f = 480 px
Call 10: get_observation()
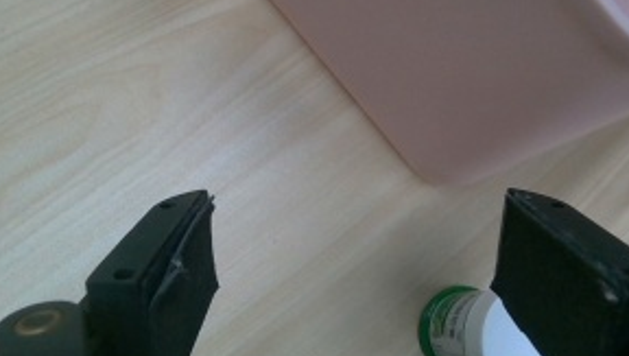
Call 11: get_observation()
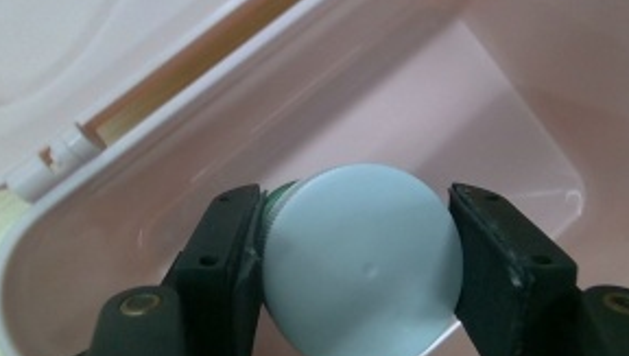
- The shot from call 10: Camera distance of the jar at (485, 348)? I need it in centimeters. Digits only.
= 15
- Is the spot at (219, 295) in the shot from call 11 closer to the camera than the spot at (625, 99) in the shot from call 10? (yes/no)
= Yes.
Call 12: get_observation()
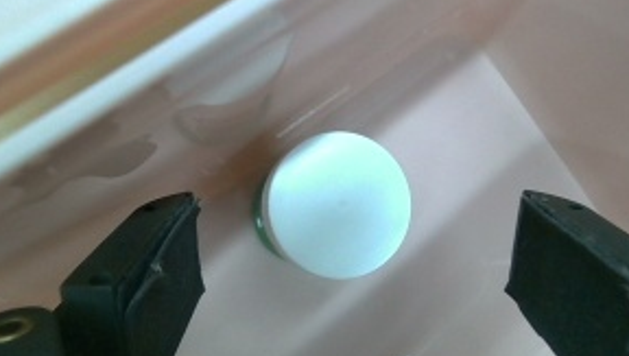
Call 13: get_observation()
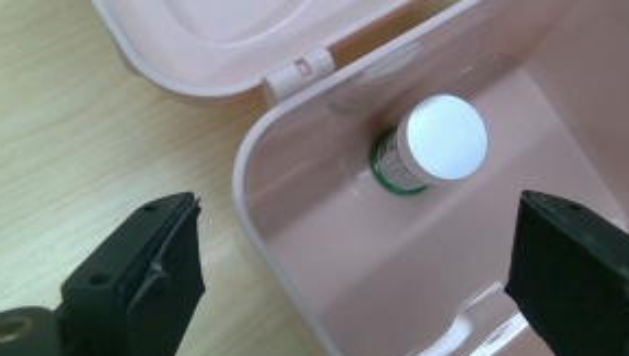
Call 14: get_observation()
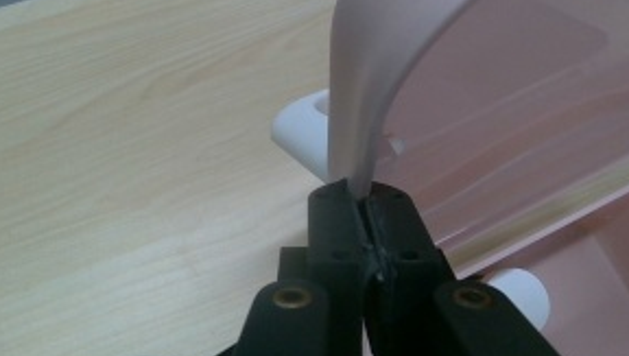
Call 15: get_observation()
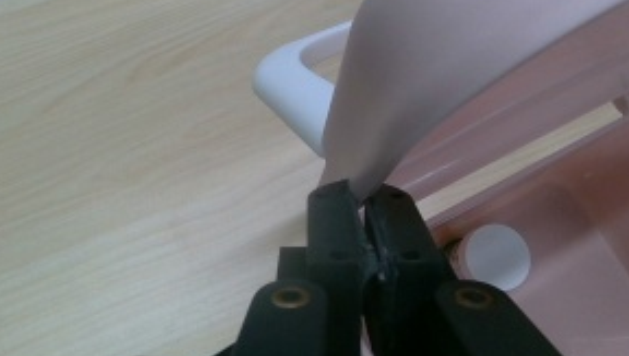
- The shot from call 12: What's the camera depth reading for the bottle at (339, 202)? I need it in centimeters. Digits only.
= 13
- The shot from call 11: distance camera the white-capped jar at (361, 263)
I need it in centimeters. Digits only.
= 8
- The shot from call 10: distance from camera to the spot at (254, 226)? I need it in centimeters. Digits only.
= 20
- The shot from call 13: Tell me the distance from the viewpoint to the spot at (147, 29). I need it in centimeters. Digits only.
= 15
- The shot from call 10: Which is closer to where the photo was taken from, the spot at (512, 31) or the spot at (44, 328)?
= spot at (44, 328)
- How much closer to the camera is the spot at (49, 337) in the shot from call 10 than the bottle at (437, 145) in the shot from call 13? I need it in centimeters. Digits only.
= 15
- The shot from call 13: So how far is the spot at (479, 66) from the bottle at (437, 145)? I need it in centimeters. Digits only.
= 10
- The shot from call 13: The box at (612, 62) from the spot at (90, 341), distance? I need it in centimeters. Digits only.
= 27
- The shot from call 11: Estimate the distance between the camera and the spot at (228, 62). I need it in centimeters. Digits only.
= 11
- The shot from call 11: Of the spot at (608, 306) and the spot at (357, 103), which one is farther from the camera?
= spot at (357, 103)
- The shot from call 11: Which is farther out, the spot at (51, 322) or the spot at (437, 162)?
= spot at (437, 162)
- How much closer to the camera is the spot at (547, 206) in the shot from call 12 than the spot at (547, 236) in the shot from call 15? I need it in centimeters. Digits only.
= 25
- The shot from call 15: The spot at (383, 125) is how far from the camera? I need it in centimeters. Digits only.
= 9
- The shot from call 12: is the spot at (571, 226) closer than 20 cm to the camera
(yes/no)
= Yes.
